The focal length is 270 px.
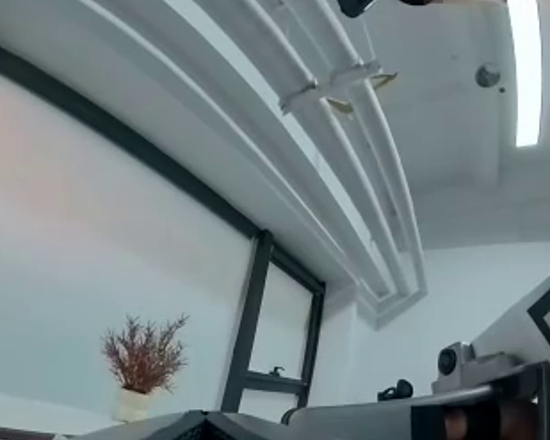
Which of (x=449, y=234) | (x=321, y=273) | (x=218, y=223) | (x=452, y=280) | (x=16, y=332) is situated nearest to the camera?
(x=16, y=332)

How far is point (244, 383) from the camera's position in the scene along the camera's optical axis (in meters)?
1.302

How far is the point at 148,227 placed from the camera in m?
1.090

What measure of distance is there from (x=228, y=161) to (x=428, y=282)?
233.9 cm

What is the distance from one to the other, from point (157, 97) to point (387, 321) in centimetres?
290.0

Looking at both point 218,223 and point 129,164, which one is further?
point 218,223

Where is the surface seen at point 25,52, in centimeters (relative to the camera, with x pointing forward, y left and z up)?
(68.6, 84.9, 69.5)

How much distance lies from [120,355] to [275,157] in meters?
1.204

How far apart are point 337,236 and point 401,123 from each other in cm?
141.1

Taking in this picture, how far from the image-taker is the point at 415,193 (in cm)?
338.1

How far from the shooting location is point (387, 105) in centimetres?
248.2

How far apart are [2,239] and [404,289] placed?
10.350ft

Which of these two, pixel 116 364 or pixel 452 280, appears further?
pixel 452 280

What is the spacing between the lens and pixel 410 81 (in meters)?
2.246

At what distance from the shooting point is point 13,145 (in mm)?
675

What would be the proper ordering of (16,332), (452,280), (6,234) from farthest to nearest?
(452,280) > (6,234) > (16,332)

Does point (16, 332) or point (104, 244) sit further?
point (104, 244)

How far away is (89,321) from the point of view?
0.774 metres

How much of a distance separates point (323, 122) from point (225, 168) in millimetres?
482

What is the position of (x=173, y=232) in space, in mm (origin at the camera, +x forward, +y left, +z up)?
(1196, 467, -48)

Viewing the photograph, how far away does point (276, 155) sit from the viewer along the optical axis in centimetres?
145.9

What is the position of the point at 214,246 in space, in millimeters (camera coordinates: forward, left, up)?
(1406, 318, -138)

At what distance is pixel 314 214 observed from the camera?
176.5 centimetres
